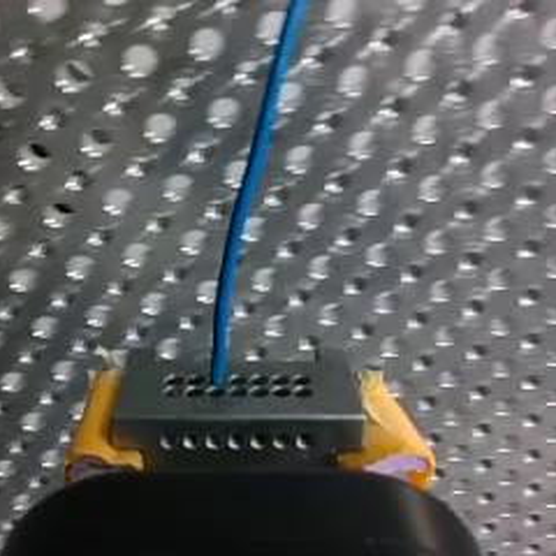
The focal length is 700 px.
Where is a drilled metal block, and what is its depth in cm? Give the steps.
Location: (281, 420)
Opposite edges: (114, 408), (362, 408)
Apparent size = 362 − 114 = 248 px
Real size ≈ 4.1 cm
Depth = focal length × real size / apparent size = 700 × 4.1 / 248 = 11.6 cm
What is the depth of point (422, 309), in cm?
25.0
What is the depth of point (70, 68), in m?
0.20
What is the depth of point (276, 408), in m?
0.11
